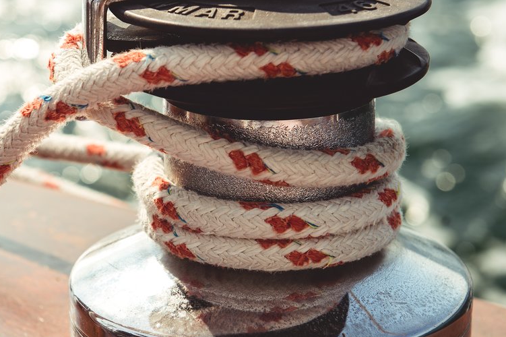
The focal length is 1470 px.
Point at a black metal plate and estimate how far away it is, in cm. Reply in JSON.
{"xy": [285, 12], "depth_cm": 52.3}
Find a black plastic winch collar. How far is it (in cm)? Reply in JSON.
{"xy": [275, 15], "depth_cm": 52.2}
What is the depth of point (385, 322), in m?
0.54
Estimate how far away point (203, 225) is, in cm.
56.3
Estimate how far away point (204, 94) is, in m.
0.54
